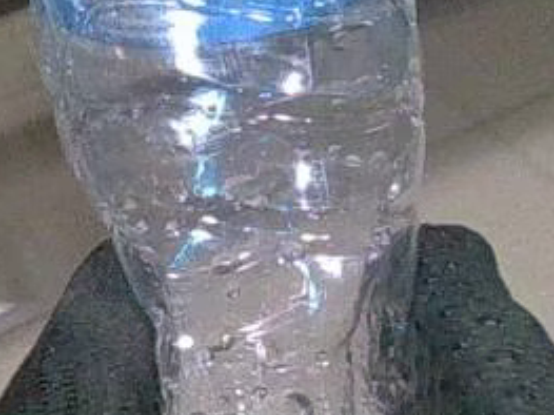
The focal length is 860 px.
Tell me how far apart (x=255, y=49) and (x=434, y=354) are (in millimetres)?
33

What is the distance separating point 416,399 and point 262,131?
0.094ft

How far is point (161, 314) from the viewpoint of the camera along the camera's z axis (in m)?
0.084

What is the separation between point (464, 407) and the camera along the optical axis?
69 millimetres

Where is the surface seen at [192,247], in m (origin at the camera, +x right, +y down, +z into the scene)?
(-0.008, 0.004, 0.083)

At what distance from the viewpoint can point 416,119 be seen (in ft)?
0.302

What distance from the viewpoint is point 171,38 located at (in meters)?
0.081

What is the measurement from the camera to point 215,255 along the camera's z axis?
0.084 m

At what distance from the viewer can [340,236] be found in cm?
8.5

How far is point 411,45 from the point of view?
3.64 inches

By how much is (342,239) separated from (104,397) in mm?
28

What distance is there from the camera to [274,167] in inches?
3.27

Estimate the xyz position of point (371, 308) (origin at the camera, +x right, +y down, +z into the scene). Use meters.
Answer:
(0.009, 0.010, 0.086)

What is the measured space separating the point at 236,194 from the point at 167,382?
0.066 feet

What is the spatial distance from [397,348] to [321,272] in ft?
0.035

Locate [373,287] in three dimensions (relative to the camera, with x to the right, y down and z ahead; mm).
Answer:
(9, 8, 86)

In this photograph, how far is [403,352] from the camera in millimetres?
85
